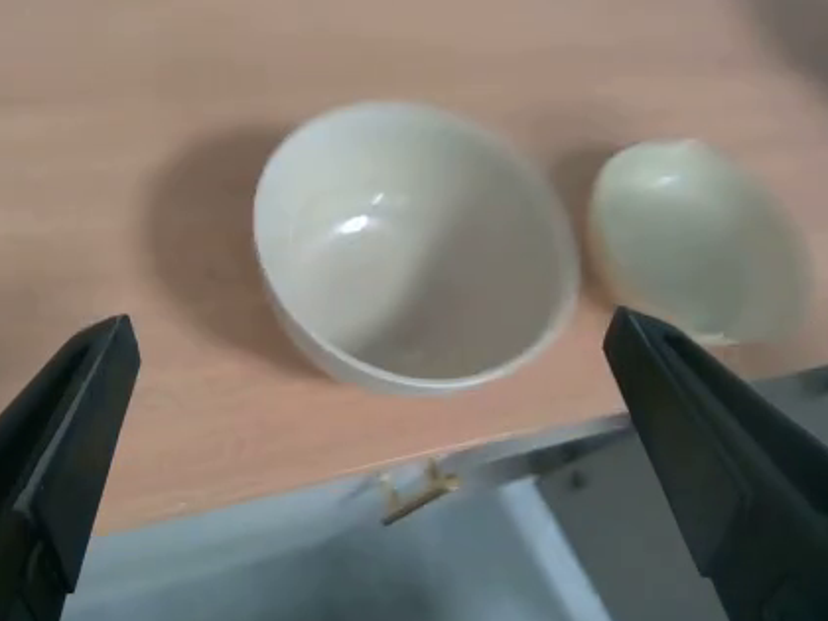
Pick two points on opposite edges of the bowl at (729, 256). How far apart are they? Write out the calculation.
Physical size ≈ 13.7 cm
Edges: (593, 190), (809, 295)
Size in the image = √((809 − 593)² + (295 − 190)²) = 240 px
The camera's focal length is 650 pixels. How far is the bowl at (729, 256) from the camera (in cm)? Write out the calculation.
Distance = focal length × physical size / size in the image = 650 × 13.7 / 240 = 37.1 cm
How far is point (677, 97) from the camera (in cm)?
42.9
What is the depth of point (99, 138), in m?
0.304
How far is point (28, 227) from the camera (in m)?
0.275
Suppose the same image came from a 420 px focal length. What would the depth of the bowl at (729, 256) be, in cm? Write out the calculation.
Distance = focal length × physical size / size in the image = 420 × 13.7 / 240 = 24.0 cm
